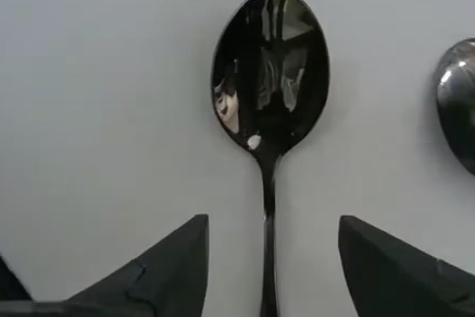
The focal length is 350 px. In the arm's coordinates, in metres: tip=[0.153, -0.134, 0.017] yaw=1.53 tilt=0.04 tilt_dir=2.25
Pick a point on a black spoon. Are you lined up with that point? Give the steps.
Black spoon: at (270, 75)
Going straight down, the gripper lands at: (268, 198)
Gap right in the image ≈ -0.001 m
Gap up in the image ≈ 0.045 m
Image right, in the arm's axes = (cos(yaw), sin(yaw)) = (cos(1.53), sin(1.53)) = (0.041, 0.999)
Image up, in the arm's axes = (-sin(yaw), cos(yaw)) = (-0.999, 0.041)
Move = gap right × image right + gap up × image up = -0.001 × (0.041, 0.999) + 0.045 × (-0.999, 0.041) = (-0.045, 0.001) m
Goal = tip + move = (0.153, -0.134) + (-0.045, 0.001) = (0.108, -0.133) m
Distance to move = √((-0.045)² + 0.001²) = 0.045 m
Lined up (within 0.02 m)? 0.045 ≥ 0.02, so no
